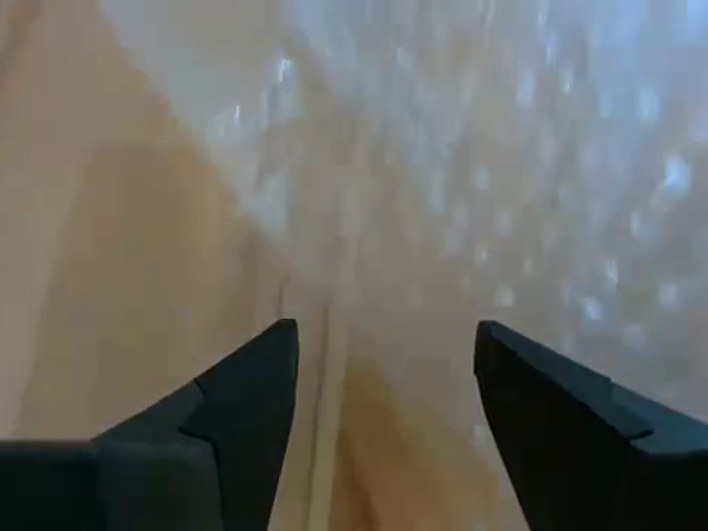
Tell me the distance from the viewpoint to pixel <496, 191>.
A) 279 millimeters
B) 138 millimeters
B)
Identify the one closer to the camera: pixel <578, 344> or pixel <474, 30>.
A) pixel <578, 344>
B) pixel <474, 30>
A)
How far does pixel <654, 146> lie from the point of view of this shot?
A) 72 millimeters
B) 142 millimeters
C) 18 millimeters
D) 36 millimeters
B)
